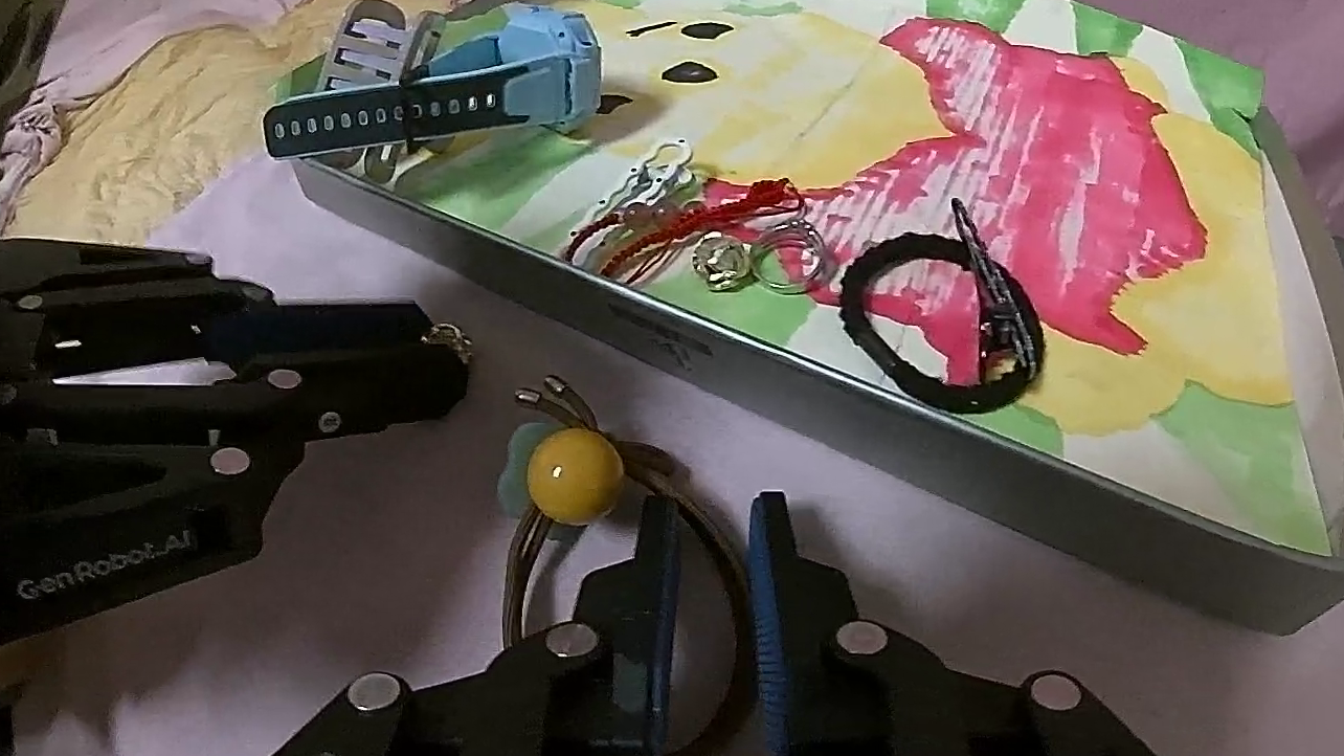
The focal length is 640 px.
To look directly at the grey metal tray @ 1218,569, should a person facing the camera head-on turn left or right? left
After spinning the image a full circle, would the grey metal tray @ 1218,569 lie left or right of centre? right
